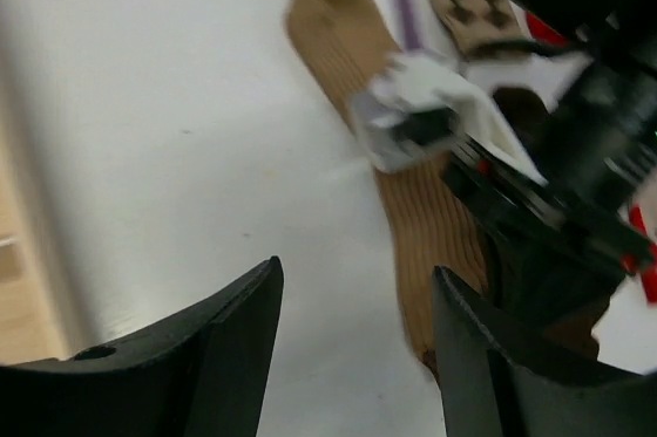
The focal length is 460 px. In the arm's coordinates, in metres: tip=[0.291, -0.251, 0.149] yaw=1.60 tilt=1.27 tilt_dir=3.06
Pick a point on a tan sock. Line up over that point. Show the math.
Tan sock: at (337, 32)
Spot straight below the gripper: (285, 328)
Error right in the picture: about 0.016 m
Error up in the picture: about 0.208 m
Picture right, in the arm's axes = (cos(yaw), sin(yaw)) = (cos(1.60), sin(1.60)) = (-0.029, 1.000)
Picture up, in the arm's axes = (-sin(yaw), cos(yaw)) = (-1.000, -0.029)
Move = error right * picture right + error up * picture up = 0.016 * (-0.029, 1.000) + 0.208 * (-1.000, -0.029) = (-0.208, 0.010) m
Goal = tip + move = (0.291, -0.251) + (-0.208, 0.010) = (0.083, -0.241) m
Distance to move = sqrt((-0.208)^2 + 0.010^2) = 0.208 m
Lined up before moving (within 0.02 m)? 0.208 >= 0.02, so no
